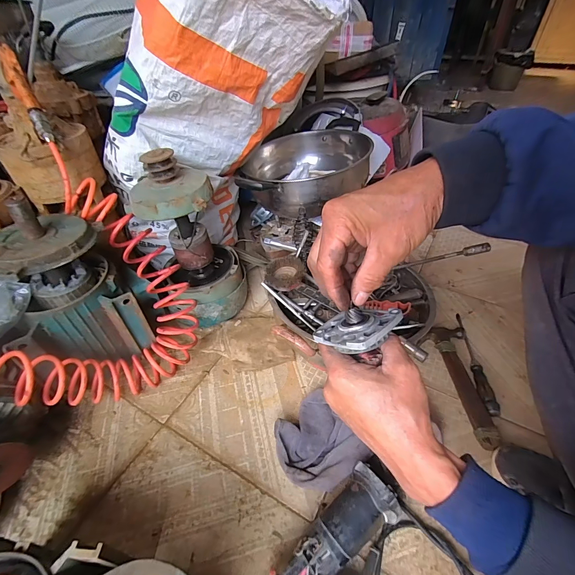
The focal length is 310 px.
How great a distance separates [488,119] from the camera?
0.23 m

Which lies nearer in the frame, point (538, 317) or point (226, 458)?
point (538, 317)

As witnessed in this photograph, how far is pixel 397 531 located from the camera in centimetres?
44.6

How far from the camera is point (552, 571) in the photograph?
0.20 metres

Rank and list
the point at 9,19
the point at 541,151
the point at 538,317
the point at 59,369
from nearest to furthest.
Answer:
the point at 541,151
the point at 538,317
the point at 59,369
the point at 9,19

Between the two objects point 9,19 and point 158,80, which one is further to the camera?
point 9,19

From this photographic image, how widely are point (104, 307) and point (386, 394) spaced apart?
49.9 cm

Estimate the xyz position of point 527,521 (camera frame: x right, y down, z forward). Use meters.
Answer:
(0.166, 0.161, 0.216)

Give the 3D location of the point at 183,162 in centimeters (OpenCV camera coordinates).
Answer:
(-20.3, -24.4, 61.4)

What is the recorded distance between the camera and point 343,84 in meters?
1.20

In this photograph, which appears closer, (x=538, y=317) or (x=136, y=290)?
(x=538, y=317)

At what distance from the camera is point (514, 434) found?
53.9cm

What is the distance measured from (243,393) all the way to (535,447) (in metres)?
0.51

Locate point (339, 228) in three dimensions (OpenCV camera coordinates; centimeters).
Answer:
(4.1, -4.7, 24.7)

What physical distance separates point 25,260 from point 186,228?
0.859ft

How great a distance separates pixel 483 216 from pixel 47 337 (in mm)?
638

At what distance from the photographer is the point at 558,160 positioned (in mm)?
223

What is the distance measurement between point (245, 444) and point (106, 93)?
114.0 cm

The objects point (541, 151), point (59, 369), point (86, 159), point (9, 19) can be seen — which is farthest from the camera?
point (9, 19)

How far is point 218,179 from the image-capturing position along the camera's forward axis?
68.5 cm

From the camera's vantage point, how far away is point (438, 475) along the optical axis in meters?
0.24

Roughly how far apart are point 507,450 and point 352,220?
48.9cm

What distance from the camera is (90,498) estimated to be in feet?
1.59
